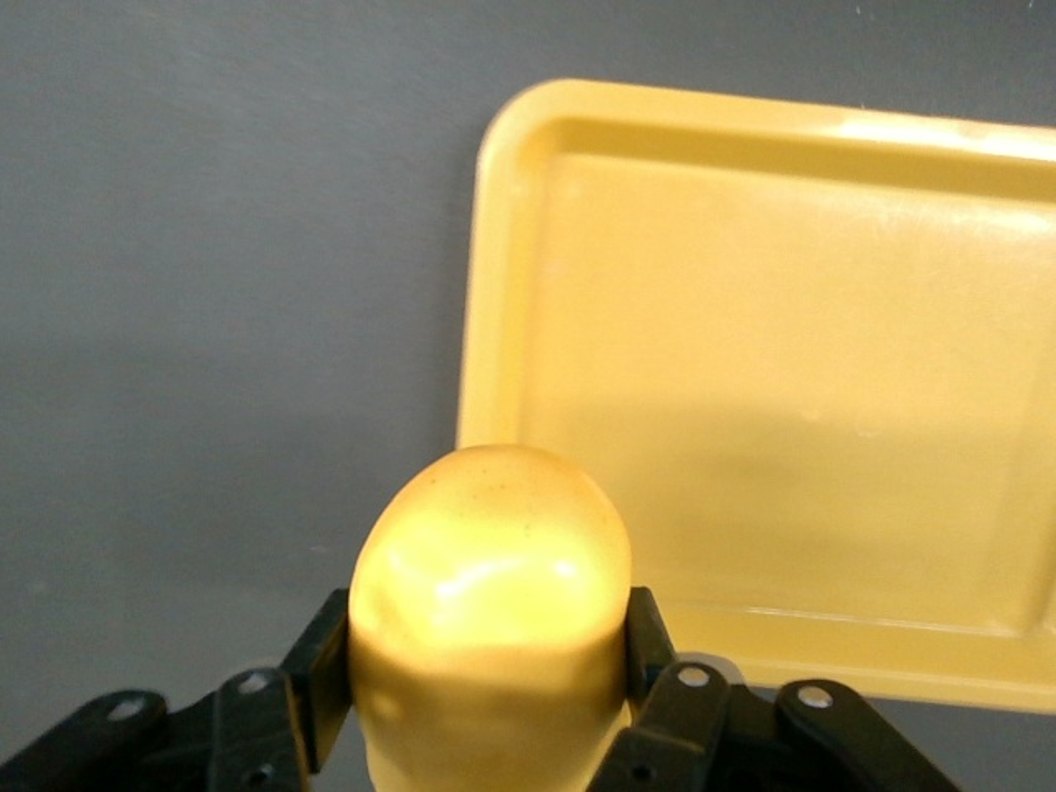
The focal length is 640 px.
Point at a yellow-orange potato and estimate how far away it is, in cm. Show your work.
Position in the image: (490, 612)
Opposite edges: (348, 618), (624, 618)
Span in pixels = 624 - 348 = 276 px
True span ~ 6.0 cm
Depth = focal length * true span / span in pixels = 640 * 6.0 / 276 = 13.9 cm
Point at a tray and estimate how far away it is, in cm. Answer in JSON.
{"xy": [792, 380], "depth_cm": 30.2}
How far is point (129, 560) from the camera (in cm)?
33.3
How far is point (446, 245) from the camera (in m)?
0.29
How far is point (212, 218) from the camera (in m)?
0.29
